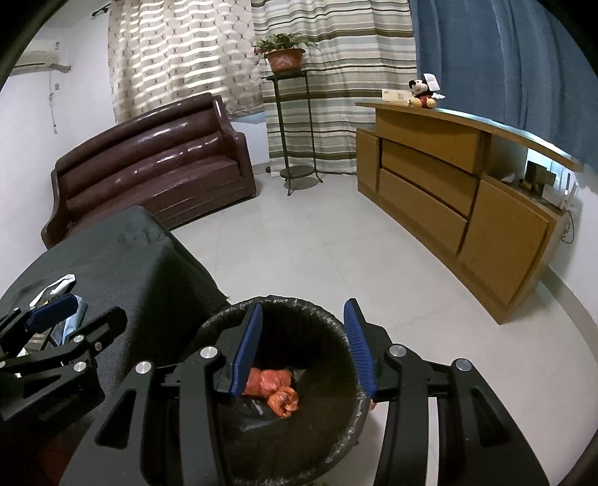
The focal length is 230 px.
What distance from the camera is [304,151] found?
1830 millimetres

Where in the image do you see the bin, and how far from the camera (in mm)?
[283, 310], 283 mm

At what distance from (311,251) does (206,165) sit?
112.0 centimetres

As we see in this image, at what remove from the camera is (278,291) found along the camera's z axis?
0.968m

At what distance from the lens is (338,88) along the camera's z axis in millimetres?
1449

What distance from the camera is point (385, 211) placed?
4.421 ft

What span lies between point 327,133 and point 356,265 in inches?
48.68

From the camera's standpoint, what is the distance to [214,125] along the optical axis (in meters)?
1.725

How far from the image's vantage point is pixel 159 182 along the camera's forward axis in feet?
4.853

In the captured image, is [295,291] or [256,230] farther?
[256,230]

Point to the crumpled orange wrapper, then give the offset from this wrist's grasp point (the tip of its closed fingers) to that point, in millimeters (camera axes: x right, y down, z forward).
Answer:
(272,389), offset (-43, 160, 153)

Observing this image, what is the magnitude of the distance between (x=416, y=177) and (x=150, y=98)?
2.285m

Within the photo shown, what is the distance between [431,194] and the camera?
0.889m

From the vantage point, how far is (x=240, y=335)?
85mm

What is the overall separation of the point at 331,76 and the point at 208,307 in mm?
1869

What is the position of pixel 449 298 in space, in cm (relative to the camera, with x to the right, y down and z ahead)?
(59.8, 19.3, 78.0)

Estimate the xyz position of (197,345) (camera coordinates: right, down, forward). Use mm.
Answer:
(-135, 121, 256)

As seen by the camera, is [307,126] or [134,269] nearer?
[134,269]

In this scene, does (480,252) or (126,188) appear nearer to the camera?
(480,252)
